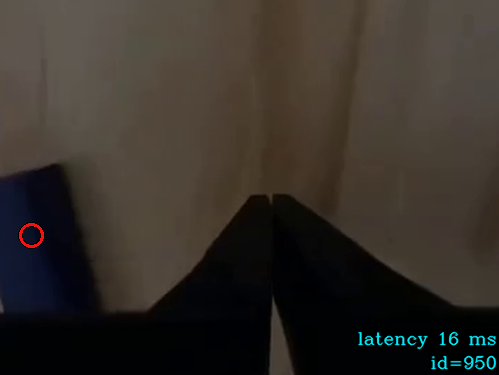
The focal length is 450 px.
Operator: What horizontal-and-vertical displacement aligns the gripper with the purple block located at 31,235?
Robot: Left: 6.4cm / down: 1.1cm
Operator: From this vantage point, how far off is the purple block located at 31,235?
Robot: Approximately 12.1cm
